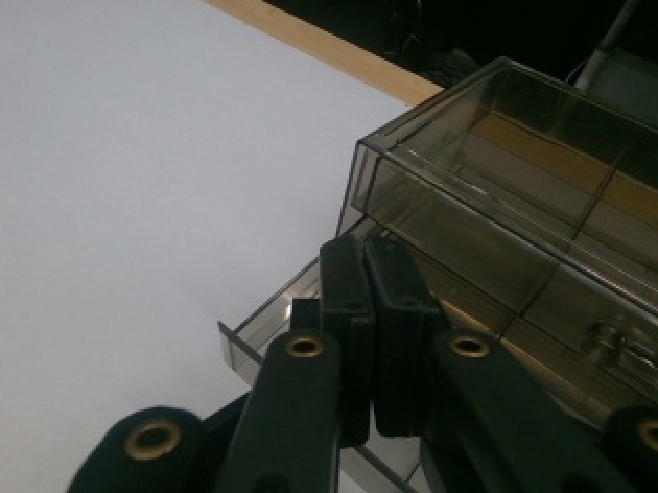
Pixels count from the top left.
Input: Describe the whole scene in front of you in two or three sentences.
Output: My black gripper fingers are in front of a smoky, transparent plastic drawer unit with a drawer pulled out. Around it is a plain white surface with a light wood-coloured edge. The background beyond that edge is dark.
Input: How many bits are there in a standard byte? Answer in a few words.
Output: Eight bits
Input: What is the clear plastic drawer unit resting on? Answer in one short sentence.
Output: It is resting on a white tabletop.
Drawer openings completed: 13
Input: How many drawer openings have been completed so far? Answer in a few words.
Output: 13 drawer openings
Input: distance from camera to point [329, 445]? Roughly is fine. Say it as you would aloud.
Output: Five centimetres
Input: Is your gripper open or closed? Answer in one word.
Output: Closed
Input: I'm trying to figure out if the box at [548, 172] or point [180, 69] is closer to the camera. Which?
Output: The box at [548, 172]
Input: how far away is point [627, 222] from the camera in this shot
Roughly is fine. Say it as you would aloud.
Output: Twenty-three centimetres
